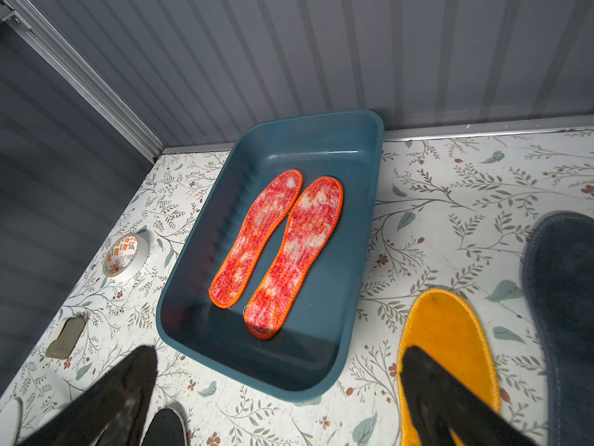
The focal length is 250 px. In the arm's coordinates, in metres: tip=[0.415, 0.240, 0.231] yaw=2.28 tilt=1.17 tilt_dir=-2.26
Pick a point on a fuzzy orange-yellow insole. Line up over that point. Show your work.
Fuzzy orange-yellow insole: at (443, 327)
Where the gripper would land: (363, 406)
Offset right in the picture ≈ 0.091 m
Offset up in the picture ≈ 0.059 m
Picture right, in the arm's axes = (cos(yaw), sin(yaw)) = (cos(2.28), sin(2.28)) = (-0.651, 0.759)
Picture up, in the arm's axes = (-sin(yaw), cos(yaw)) = (-0.759, -0.651)
Move = offset right · picture right + offset up · picture up = 0.091 · (-0.651, 0.759) + 0.059 · (-0.759, -0.651) = (-0.104, 0.031) m
Goal = tip + move = (0.415, 0.240) + (-0.104, 0.031) = (0.311, 0.271) m
Distance to move = √((-0.104)² + 0.031²) = 0.109 m
Already lined up (within 0.02 m)? 0.109 ≥ 0.02, so no
